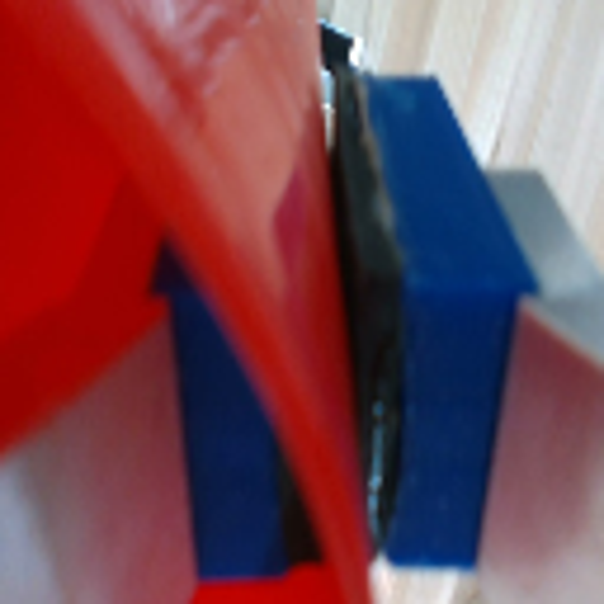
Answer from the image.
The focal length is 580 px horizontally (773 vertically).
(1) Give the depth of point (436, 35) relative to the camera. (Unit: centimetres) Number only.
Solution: 38.8
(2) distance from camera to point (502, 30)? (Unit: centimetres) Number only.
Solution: 39.8
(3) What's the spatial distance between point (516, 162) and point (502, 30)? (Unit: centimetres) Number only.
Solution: 7.1
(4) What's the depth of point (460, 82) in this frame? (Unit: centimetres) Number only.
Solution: 40.1
